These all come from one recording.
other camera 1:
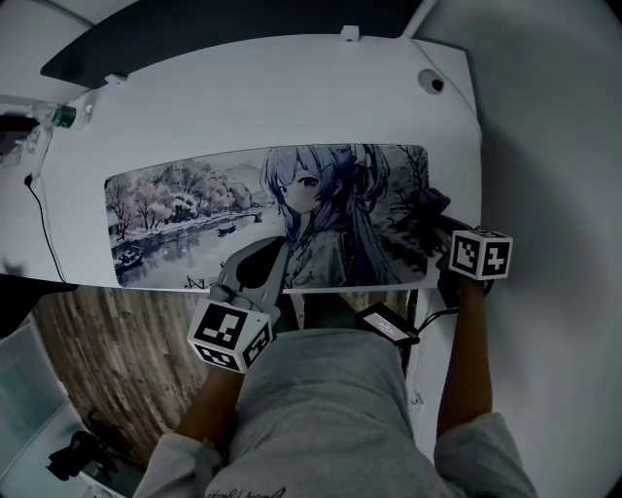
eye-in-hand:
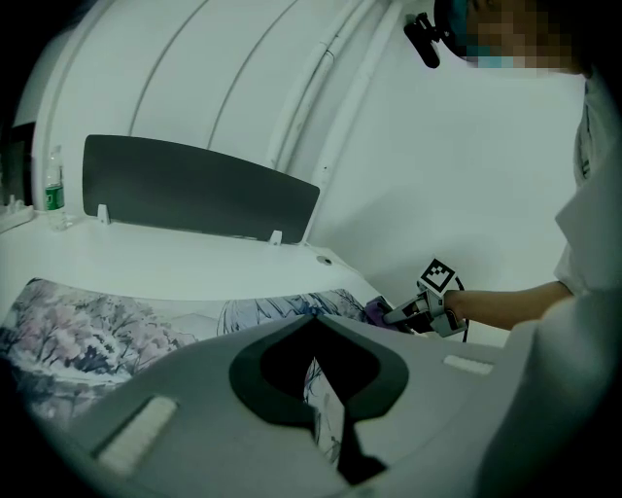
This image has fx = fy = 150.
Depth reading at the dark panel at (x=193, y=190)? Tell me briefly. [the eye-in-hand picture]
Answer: It's 33.1 centimetres away.
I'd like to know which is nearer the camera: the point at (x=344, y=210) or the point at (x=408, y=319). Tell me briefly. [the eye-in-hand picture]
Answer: Should be the point at (x=408, y=319).
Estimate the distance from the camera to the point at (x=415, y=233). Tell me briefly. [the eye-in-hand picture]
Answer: The depth is 44.9 centimetres.
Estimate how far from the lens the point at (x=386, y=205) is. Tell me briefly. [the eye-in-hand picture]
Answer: It's roughly 53.0 centimetres from the lens.
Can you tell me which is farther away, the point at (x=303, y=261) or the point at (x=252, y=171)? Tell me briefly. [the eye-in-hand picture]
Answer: Probably the point at (x=303, y=261).
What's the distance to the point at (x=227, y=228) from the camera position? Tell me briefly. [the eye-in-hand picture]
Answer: Its depth is about 43.6 centimetres.
